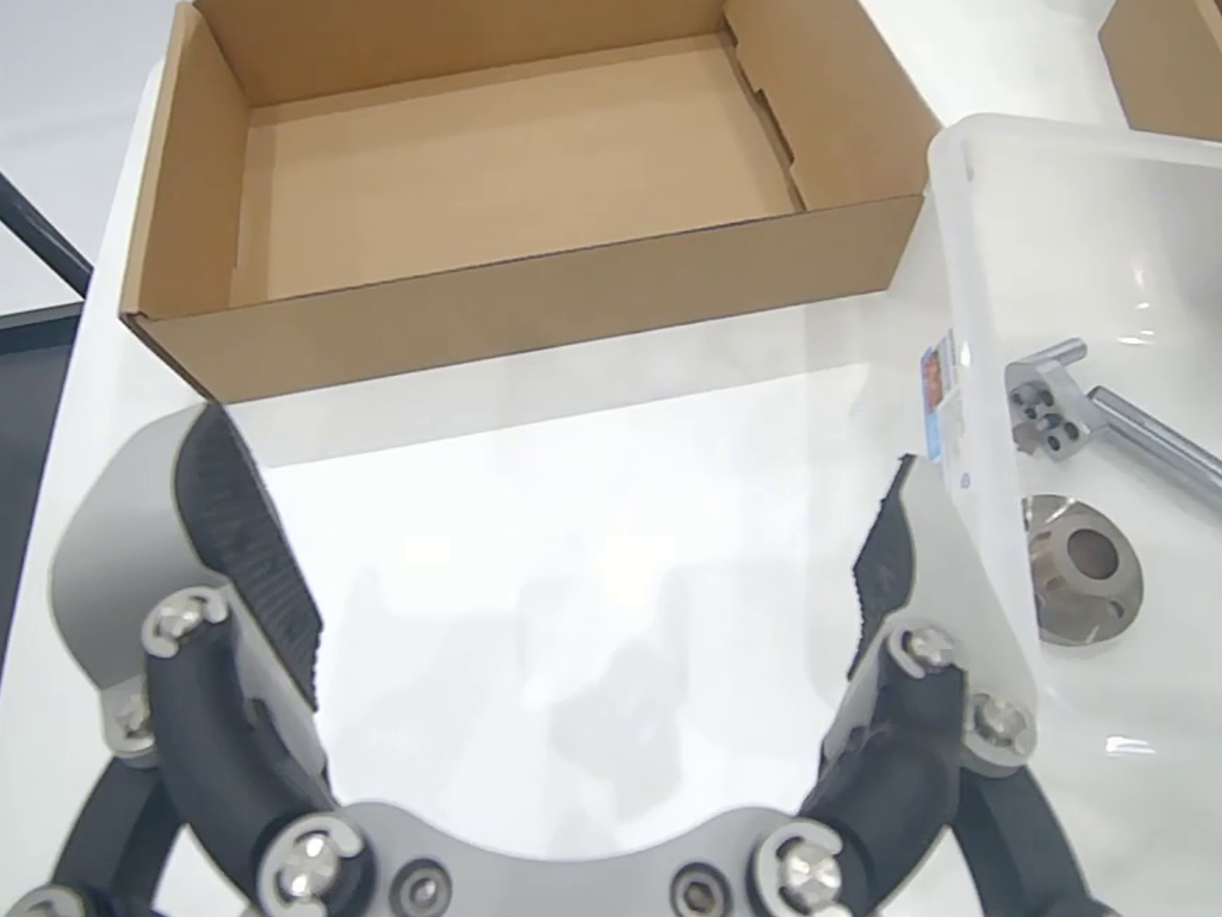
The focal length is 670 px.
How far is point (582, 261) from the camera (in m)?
0.249
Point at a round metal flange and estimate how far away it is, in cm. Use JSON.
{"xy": [1083, 565], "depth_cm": 23.8}
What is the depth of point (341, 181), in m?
0.355
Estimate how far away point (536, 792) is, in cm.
22.5
